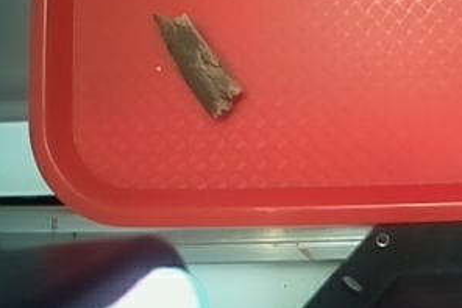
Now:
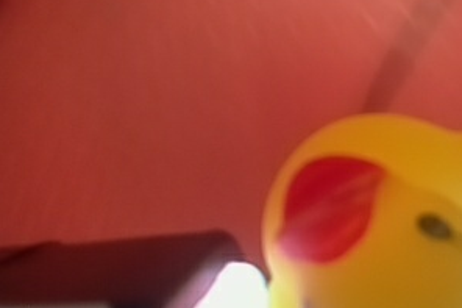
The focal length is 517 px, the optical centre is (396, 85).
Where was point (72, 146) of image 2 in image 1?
out of view
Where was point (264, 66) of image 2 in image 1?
out of view
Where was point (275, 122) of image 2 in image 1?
out of view
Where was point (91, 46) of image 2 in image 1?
out of view
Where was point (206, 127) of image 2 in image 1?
out of view
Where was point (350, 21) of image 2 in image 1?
out of view
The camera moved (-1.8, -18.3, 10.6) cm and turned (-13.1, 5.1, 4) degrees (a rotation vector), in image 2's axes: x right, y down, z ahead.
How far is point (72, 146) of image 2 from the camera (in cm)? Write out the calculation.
In image 1: out of view, so can't triangulate
Depth by eye ≈ 15.0 cm
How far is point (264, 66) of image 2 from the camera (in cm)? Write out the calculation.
In image 1: out of view, so can't triangulate
Depth by eye ≈ 15.2 cm
